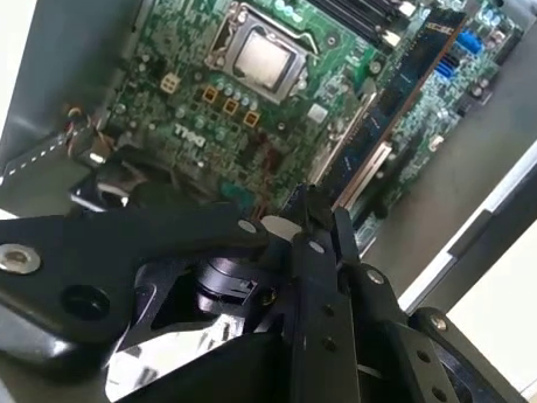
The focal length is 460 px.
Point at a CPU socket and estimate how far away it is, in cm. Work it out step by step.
Location: (255, 50)
Opposite edges: (219, 33), (306, 75)
Size in pixels = sqrt((306 - 219)^2 + (75 - 33)^2) = 97 px
Actual size: about 7.1 cm
Distance = focal length * actual size / size in pixels = 460 * 7.1 / 97 = 33.7 cm
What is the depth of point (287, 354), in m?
0.080
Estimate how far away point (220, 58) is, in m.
0.350
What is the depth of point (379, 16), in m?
0.327
